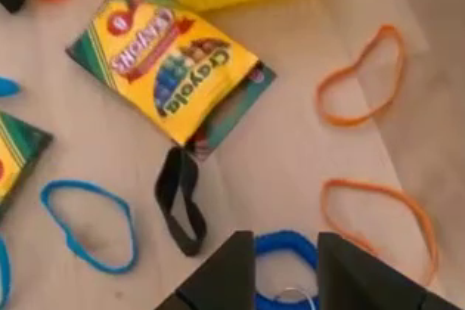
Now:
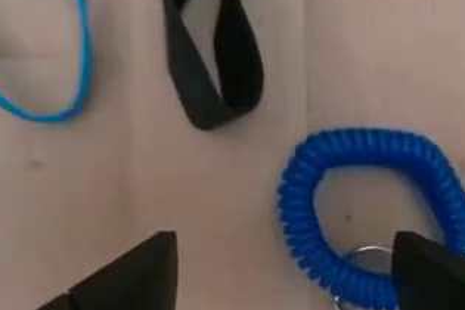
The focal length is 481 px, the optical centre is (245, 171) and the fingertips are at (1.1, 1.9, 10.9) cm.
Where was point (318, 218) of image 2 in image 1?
[256, 283]
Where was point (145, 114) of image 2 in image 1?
[164, 258]
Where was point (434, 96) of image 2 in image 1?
[295, 210]
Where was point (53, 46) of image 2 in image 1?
[119, 238]
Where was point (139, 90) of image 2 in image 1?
[160, 248]
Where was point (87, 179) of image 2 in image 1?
[144, 294]
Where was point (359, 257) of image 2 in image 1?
[282, 296]
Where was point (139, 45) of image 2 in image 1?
[155, 228]
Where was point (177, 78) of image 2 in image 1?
[176, 238]
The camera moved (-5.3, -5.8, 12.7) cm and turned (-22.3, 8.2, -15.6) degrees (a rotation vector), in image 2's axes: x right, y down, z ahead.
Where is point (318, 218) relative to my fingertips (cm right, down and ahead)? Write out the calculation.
Same point in image 1: (256, 283)
Lens distortion: small
With the camera's turn undone = (256, 283) rotated by (22.3, -8.2, 15.6) degrees = (182, 85)
Disparity in x = 182 − 318 = -136 px
Pixels from centre = 182 − 245 = -63 px
Depth = (focal length × move right − pixels from centre × move ahead) ÷ disparity = (481 × (-5.3) − (-63) × 12.7) ÷ (-136) = (-2549.3 − (-800.1)) ÷ (-136) = -1749.2 ÷ (-136) = 12.9 cm
Right of the camera = (x − centre x) × depth ÷ focal length = (318 − 245) × 12.9 ÷ 481 = 2.0 cm
Down from the camera = (y − centre y) × depth ÷ focal length = (218 − 171) × 12.9 ÷ 481 = 1.3 cm
Offset = (right, down, depth) − fingertips = (2.0, 1.3, 12.9) − (1.1, 1.9, 10.9) = (0.9, -0.6, 2.0) cm
Between the fingers? no
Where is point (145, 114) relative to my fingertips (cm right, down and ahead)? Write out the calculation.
Same point in image 1: (164, 258)
Lens distortion: small
With the camera's turn undone = (164, 258) rotated by (22.3, -8.2, 15.6) degrees = (94, 33)
Disparity in y = 33 − 114 = -81 px
Pixels from centre = 33 − 171 = -138 px
Depth = (focal length × move down − pixels from centre × move ahead) ÷ disparity = (481 × (-5.8) − (-138) × 12.7) ÷ (-81) = (-2789.8 − (-1752.6)) ÷ (-81) = -1037.2 ÷ (-81) = 12.8 cm
Right of the camera = (x − centre x) × depth ÷ focal length = (145 − 245) × 12.8 ÷ 481 = -2.7 cm
Down from the camera = (y − centre y) × depth ÷ focal length = (114 − 171) × 12.8 ÷ 481 = -1.5 cm
Offset = (right, down, depth) − fingertips = (-2.7, -1.5, 12.8) − (1.1, 1.9, 10.9) = (-3.8, -3.4, 1.9) cm
Between the fingers? no
